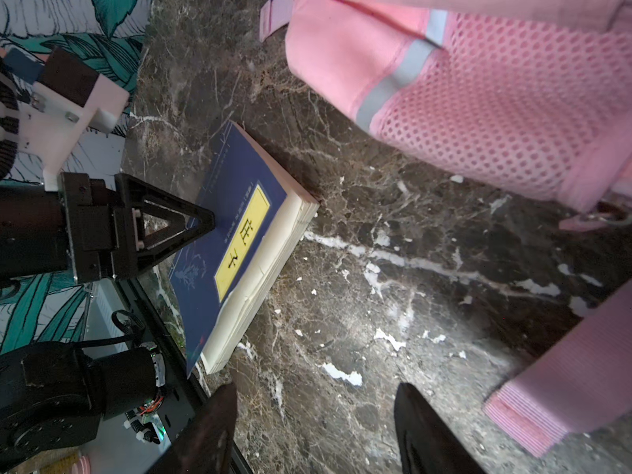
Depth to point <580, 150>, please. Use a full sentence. The camera is separated from point <580, 150> by 3.4 inches.
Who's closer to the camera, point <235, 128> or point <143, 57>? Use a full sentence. Looking at point <235, 128> and point <143, 57>, the camera sits closer to point <235, 128>.
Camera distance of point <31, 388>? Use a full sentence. Measured from the camera, point <31, 388> is 8.6 inches away.
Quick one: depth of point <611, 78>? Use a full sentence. Point <611, 78> lies at roughly 3.4 inches from the camera.
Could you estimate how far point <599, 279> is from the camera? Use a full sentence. Along the camera's viewing axis, point <599, 279> is 4.4 inches out.
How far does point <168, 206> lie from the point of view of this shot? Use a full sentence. Point <168, 206> sits 8.1 inches from the camera.
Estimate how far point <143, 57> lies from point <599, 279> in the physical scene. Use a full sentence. Taking depth into account, point <599, 279> and point <143, 57> are 20.9 inches apart.
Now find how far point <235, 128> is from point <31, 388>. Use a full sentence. The distance from point <31, 388> to point <235, 128> is 10.7 inches.
